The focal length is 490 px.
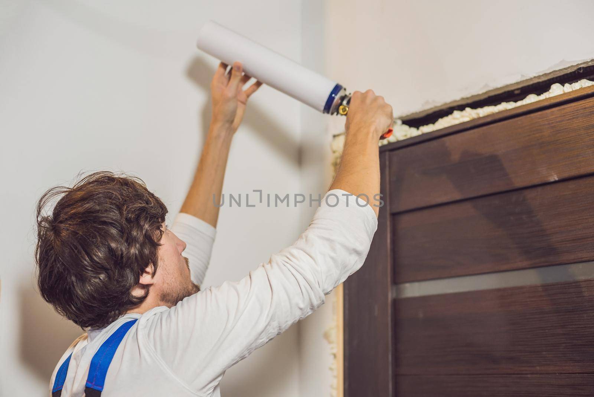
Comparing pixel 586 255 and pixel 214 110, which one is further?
pixel 214 110

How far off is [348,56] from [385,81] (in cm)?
16

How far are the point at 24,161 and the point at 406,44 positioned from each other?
898mm

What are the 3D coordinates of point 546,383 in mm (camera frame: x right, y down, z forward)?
(462, 342, 913)

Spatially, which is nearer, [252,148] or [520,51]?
[520,51]

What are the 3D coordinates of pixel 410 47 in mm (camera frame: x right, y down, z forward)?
(279, -371, 1214)

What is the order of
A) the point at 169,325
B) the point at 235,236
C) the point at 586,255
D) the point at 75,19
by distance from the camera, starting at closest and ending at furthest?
the point at 169,325 → the point at 586,255 → the point at 75,19 → the point at 235,236

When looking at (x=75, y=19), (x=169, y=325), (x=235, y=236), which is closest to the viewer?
(x=169, y=325)

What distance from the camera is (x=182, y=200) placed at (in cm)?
117

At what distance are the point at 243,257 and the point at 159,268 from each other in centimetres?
49

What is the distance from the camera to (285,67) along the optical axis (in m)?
1.06

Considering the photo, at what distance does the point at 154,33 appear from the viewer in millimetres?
1193

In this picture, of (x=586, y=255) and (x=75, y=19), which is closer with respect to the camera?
(x=586, y=255)

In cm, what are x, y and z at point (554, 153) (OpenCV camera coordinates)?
(50, -9, 96)

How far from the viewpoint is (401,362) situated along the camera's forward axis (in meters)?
1.12

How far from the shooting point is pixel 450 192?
109 cm

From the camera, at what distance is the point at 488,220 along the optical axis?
1033 millimetres

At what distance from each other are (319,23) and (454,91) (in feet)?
1.70

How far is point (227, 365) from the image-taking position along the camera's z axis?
2.24 feet

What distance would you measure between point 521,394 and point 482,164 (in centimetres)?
46

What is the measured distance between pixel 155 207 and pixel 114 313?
0.17m

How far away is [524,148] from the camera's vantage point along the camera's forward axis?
39.2 inches

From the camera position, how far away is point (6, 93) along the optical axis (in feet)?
3.11
